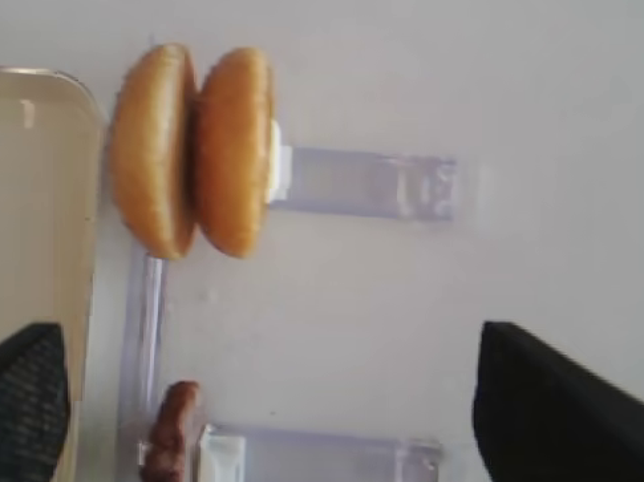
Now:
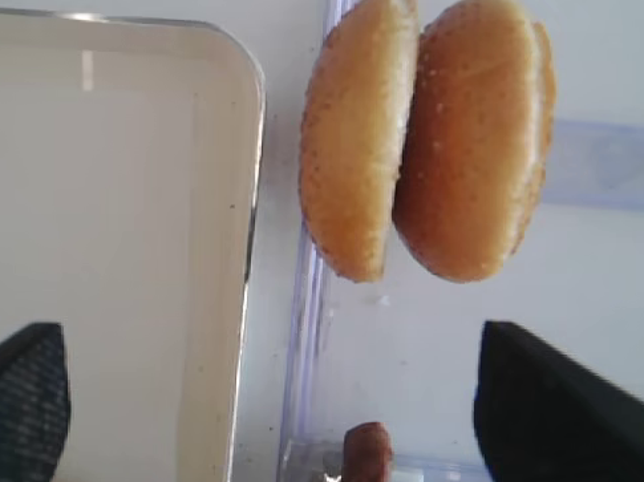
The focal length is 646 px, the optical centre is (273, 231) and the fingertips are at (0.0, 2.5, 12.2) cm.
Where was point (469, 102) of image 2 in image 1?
[220, 117]
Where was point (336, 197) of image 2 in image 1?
[126, 181]
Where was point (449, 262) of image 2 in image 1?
[222, 236]
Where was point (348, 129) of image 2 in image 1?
[131, 132]
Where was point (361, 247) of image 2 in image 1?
[150, 220]
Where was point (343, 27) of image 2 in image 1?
[136, 66]
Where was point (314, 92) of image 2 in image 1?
[114, 110]
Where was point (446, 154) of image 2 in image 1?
[209, 155]
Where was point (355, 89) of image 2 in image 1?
[135, 104]
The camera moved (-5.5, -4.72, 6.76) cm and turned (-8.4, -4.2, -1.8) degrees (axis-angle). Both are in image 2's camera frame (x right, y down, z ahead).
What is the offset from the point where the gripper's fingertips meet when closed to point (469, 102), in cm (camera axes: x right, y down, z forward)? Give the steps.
In image 1: (220, 117)
Lens distortion: small
Without the rotation = (220, 117) rotated by (8.4, 4.2, 1.8) degrees = (272, 16)
Disparity in x = 272 − 469 = -197 px
Pixels from centre = 272 − 273 = -1 px
Depth = (focal length × move right − pixels from centre × move ahead) / disparity = (646 × (-5.5) − (-1) × 6.76) / (-197) = (-3553 − (-6.76)) / (-197) = -3546.24 / (-197) = 18.0 cm
Right of the camera = (x − centre x) × depth / focal length = (469 − 273) × 18.0 / 646 = 5.5 cm
Down from the camera = (y − centre y) × depth / focal length = (102 − 231) × 18.0 / 646 = -3.6 cm
Offset = (right, down, depth) − fingertips = (5.5, -3.6, 18.0) − (0.0, 2.5, 12.2) = (5.5, -6.1, 5.8) cm
Between the fingers? no
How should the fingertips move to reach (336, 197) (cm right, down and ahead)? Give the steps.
In image 1: (126, 181)
Lens distortion: small
Without the rotation = (126, 181) rotated by (8.4, 4.2, 1.8) degrees = (176, 81)
Disparity in x = 176 − 336 = -160 px
Pixels from centre = 176 − 273 = -97 px
Depth = (focal length × move right − pixels from centre × move ahead) / disparity = (646 × (-5.5) − (-97) × 6.76) / (-160) = (-3553 − (-655.72)) / (-160) = -2897.28 / (-160) = 18.1 cm
Right of the camera = (x − centre x) × depth / focal length = (336 − 273) × 18.1 / 646 = 1.8 cm
Down from the camera = (y − centre y) × depth / focal length = (197 − 231) × 18.1 / 646 = -1.0 cm
Offset = (right, down, depth) − fingertips = (1.8, -1.0, 18.1) − (0.0, 2.5, 12.2) = (1.8, -3.5, 5.9) cm
Between the fingers? no
